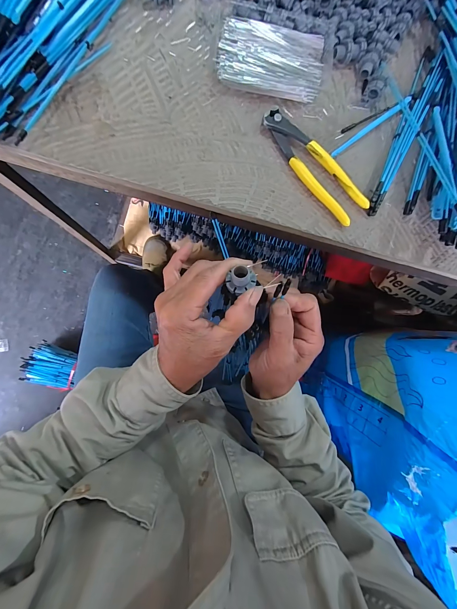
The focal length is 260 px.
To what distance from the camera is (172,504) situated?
215 mm

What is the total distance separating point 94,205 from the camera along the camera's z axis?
1024 mm

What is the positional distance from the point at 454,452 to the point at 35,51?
2.165 ft

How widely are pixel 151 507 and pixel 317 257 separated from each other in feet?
2.55

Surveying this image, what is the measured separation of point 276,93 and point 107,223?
88.1 centimetres

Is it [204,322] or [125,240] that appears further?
[125,240]

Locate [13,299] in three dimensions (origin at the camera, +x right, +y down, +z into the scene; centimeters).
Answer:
(-79.8, -1.9, 96.6)

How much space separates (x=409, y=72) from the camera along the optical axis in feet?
1.17

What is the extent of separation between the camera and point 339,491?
0.30 m

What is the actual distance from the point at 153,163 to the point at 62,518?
34.3 cm

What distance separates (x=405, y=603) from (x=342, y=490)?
12.6 cm

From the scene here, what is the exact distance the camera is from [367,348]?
599mm

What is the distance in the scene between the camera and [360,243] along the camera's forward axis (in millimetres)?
327

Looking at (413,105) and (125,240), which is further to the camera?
(125,240)

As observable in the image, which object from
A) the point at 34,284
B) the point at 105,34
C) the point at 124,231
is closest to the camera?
the point at 105,34

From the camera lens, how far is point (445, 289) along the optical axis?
0.55m

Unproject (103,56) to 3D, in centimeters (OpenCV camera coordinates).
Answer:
(-14.9, -29.5, 31.1)

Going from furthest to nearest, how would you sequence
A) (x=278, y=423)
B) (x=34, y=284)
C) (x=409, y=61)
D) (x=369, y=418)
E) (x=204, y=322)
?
(x=34, y=284), (x=369, y=418), (x=409, y=61), (x=278, y=423), (x=204, y=322)

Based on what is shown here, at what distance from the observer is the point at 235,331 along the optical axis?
204 mm

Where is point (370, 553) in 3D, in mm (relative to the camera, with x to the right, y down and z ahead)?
(113, 197, 207)

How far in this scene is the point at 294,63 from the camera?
32.6 cm

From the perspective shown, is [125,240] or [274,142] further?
[125,240]

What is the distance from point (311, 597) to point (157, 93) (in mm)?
489
